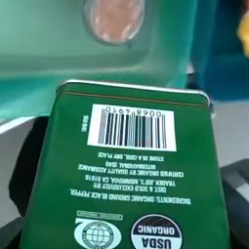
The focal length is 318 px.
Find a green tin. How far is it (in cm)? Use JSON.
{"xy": [127, 205], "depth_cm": 8.7}
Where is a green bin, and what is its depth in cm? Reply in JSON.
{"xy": [30, 82], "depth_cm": 25.0}
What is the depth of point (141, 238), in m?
0.081
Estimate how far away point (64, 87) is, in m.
0.116
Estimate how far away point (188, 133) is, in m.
0.103
